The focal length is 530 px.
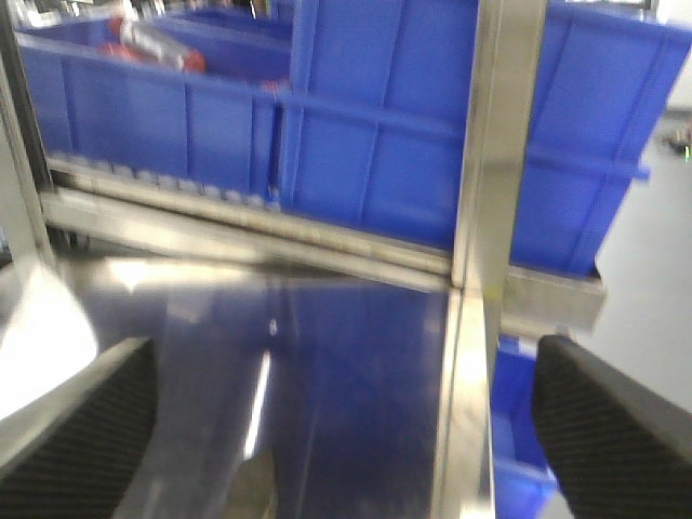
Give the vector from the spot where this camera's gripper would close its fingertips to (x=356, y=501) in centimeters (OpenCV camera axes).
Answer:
(0.7, 16.2, 27.8)

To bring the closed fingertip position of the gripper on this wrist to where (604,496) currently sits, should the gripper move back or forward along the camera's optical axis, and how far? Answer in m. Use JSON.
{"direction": "back", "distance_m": 0.028}

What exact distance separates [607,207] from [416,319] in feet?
0.938

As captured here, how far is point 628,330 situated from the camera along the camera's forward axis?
72.10 inches

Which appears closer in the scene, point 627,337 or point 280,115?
point 280,115

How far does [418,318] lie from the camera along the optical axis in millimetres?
610

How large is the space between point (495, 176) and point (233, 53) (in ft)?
2.150

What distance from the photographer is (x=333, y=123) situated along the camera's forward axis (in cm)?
70.0

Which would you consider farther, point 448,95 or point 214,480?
point 448,95

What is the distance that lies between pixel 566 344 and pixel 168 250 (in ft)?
2.264

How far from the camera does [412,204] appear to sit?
0.729 metres

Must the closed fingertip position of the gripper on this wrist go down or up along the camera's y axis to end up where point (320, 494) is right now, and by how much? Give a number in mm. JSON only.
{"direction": "down", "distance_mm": 160}

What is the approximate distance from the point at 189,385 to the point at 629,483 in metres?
0.471

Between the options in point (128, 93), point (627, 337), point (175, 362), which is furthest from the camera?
point (627, 337)

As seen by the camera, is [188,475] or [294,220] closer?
[188,475]

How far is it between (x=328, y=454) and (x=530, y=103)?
0.390 meters

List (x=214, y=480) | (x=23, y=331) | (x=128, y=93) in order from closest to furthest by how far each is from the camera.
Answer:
(x=214, y=480)
(x=23, y=331)
(x=128, y=93)

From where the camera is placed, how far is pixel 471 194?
23.88 inches

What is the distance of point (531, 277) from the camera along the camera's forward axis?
691mm

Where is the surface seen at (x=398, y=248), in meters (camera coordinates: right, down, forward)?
(0.069, 0.009, 0.706)

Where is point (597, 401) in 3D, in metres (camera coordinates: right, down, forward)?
(0.044, 0.028, 0.094)

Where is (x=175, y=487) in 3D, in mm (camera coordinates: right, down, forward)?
(-128, 186, 407)

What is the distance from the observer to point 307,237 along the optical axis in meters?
0.732

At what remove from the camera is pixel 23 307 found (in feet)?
2.019

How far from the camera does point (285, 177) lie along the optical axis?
2.480 feet

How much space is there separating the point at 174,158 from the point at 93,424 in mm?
777

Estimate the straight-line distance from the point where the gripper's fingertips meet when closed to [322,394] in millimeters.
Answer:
394
